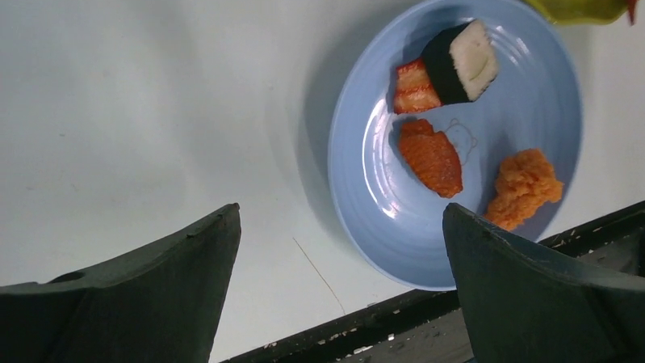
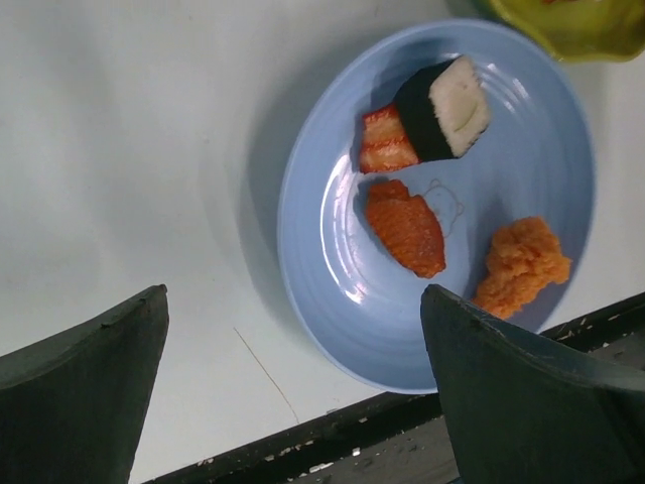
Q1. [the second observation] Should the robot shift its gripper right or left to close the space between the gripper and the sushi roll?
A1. right

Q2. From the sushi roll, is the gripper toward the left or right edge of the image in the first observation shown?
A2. left

